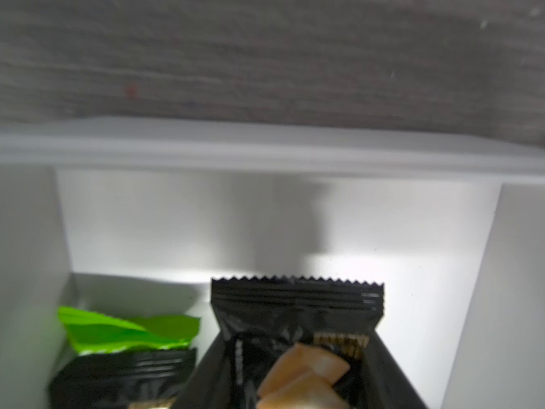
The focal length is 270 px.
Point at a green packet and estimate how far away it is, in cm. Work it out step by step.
Position in the image: (98, 333)
Edges: (66, 330), (191, 339)
Size in pixels = √((191 − 66)² + (339 − 330)²) = 125 px
Actual size ≈ 4.6 cm
Distance from the camera = focal length × actual size ÷ size in pixels = 270 × 4.6 ÷ 125 = 9.9 cm
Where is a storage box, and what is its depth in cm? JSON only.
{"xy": [95, 187], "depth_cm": 9.9}
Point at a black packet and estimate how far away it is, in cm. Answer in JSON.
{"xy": [103, 385], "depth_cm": 9.6}
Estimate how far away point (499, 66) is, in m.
0.109
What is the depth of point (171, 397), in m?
0.097
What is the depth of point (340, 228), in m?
0.116
